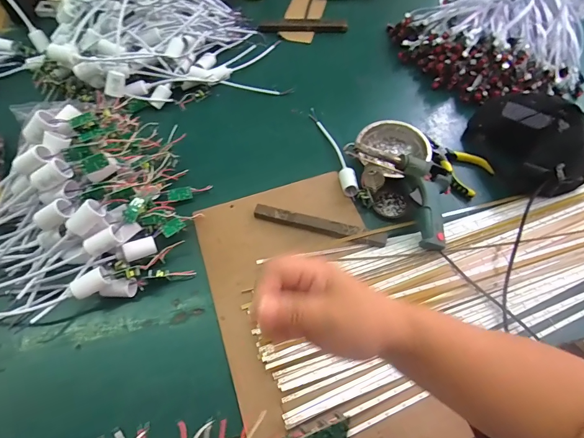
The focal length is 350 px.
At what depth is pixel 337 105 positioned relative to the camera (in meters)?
0.729

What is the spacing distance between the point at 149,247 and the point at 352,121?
1.451ft

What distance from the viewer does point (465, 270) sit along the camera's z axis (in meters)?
0.525

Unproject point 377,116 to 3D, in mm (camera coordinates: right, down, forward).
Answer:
(173, -207, 714)

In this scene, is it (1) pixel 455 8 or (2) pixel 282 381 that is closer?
(2) pixel 282 381

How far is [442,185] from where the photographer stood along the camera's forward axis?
55.8cm

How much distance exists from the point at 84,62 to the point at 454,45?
69.8 centimetres

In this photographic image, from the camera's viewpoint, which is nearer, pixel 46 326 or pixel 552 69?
pixel 46 326

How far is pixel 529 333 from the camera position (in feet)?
1.585

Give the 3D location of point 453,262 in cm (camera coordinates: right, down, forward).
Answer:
(24.5, 6.5, 52.9)

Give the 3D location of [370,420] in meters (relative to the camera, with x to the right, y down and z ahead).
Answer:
(0.098, 0.253, 0.440)

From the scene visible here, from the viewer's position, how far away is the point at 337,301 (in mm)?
246

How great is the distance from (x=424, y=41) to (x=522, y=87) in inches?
8.54

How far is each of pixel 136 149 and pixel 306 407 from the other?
1.642 feet

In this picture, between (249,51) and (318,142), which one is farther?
(249,51)

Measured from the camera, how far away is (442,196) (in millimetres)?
572

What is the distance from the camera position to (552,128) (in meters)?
0.573

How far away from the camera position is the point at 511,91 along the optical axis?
668 millimetres

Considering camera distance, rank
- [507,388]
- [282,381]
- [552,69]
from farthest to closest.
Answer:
[552,69]
[282,381]
[507,388]

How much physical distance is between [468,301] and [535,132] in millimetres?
320

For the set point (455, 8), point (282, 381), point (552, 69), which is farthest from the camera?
point (455, 8)

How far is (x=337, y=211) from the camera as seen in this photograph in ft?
1.949

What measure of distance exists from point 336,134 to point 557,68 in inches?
16.81
